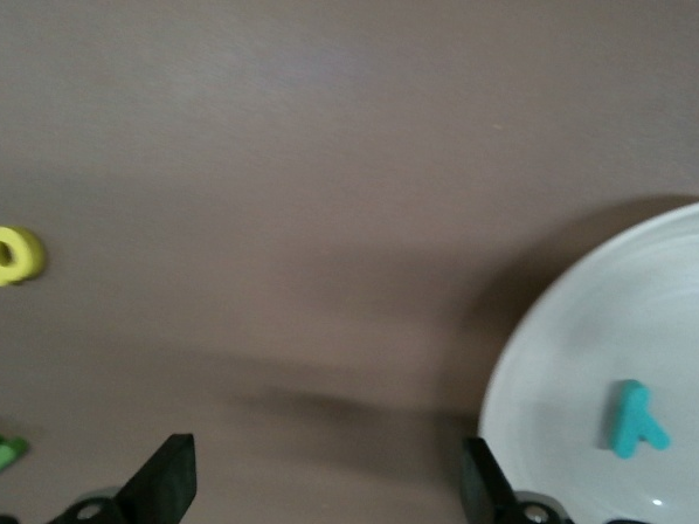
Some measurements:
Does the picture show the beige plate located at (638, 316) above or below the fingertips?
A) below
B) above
B
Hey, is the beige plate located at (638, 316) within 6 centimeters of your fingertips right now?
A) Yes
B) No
B
